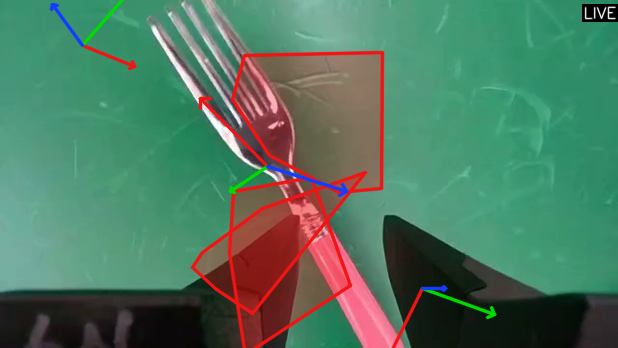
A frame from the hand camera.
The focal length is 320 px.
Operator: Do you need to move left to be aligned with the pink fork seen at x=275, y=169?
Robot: Yes
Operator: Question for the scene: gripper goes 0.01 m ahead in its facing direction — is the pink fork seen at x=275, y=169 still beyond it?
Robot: Yes
